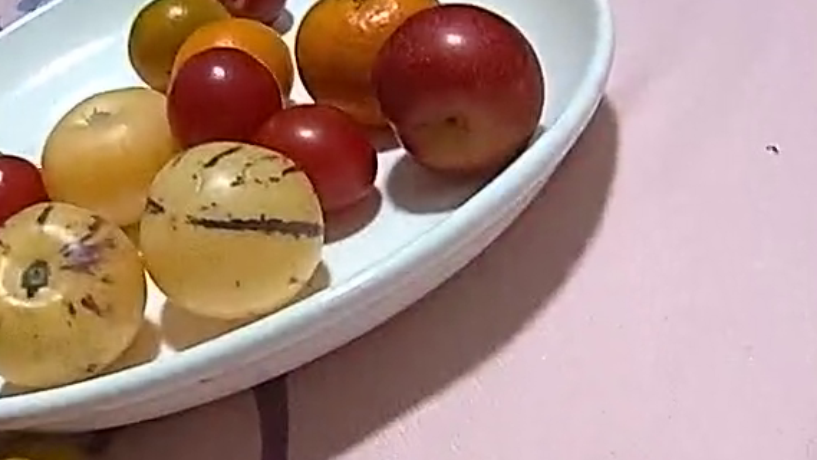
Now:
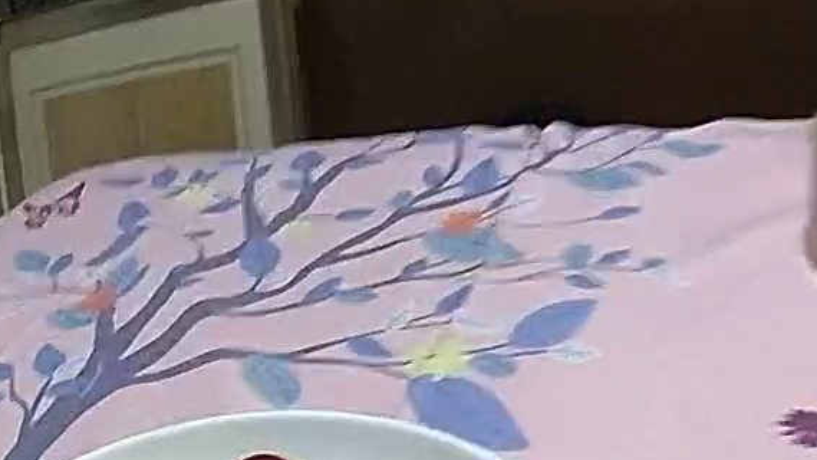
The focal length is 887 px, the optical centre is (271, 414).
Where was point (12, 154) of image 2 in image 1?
out of view
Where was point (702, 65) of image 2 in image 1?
out of view
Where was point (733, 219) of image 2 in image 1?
out of view
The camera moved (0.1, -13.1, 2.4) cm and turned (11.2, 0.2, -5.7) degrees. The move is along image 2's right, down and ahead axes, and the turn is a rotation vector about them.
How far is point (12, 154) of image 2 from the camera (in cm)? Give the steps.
Same point in image 1: out of view, so can't triangulate
Estimated depth ≈ 158.7 cm
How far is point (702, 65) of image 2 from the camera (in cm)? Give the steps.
Same point in image 1: out of view, so can't triangulate
Estimated depth ≈ 110.2 cm
